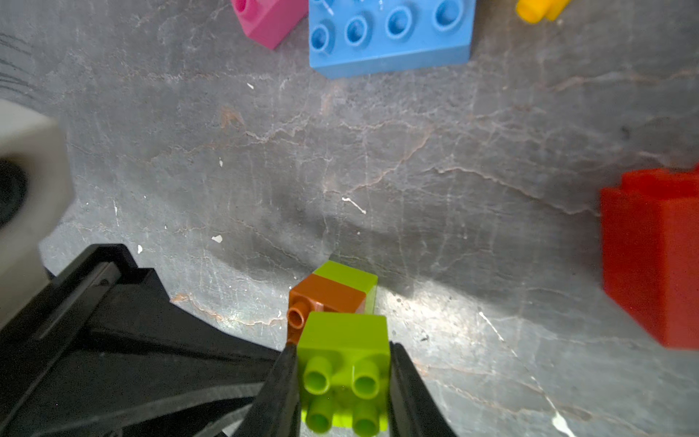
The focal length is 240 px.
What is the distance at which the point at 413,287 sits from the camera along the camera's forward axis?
127mm

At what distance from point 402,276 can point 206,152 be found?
0.153m

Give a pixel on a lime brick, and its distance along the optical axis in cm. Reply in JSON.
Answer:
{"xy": [342, 336], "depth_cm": 8.7}

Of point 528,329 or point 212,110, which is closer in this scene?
point 528,329

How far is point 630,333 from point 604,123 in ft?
0.244

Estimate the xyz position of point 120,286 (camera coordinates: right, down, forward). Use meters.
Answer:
(-0.089, 0.026, 0.098)

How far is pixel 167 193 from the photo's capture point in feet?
0.663

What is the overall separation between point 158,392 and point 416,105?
14.0 centimetres

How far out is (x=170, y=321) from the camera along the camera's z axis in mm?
95

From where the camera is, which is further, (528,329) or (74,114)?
(74,114)

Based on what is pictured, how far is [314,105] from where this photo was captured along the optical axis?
0.131 metres

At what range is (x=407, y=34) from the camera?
8.7 cm

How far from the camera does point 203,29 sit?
0.502ft

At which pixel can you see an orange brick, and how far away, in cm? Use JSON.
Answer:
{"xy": [325, 294], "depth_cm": 11.3}

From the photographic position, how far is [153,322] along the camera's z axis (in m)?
0.092

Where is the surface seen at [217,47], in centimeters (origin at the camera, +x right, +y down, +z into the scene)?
(-7.7, -9.8, 15.1)

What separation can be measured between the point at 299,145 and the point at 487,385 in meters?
0.151

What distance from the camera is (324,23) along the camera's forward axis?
100mm

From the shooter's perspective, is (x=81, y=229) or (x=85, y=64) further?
(x=81, y=229)
